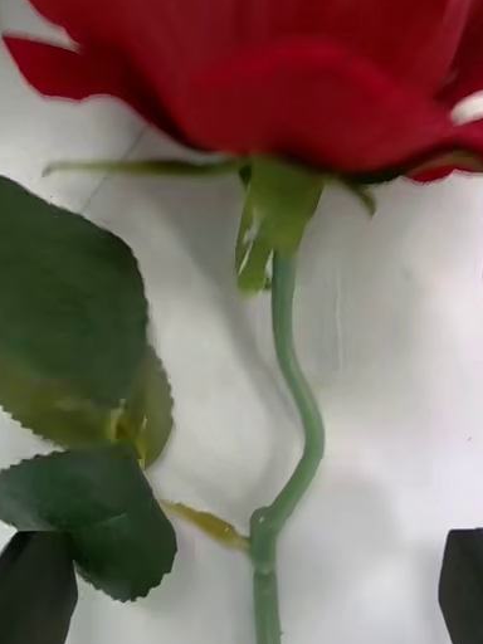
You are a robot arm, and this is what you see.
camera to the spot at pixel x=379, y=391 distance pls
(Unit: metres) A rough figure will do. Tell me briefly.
In this image, the depth of the spot at pixel x=379, y=391 is roughly 0.12 metres.

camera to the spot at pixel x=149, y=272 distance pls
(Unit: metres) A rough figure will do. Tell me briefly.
In this image, the depth of the spot at pixel x=149, y=272 is roughly 0.12 metres.

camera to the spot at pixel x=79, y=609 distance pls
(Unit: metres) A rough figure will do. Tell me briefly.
In this image, the depth of the spot at pixel x=79, y=609 is roughly 0.12 metres.

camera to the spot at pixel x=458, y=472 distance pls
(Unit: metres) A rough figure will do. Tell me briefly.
In this image, the depth of the spot at pixel x=458, y=472 is roughly 0.12 metres.

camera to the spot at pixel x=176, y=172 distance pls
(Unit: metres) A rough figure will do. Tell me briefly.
In this image, the depth of the spot at pixel x=176, y=172 is roughly 0.11 metres.

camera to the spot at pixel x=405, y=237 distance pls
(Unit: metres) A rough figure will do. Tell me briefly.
In this image, the depth of the spot at pixel x=405, y=237 is roughly 0.11 metres.

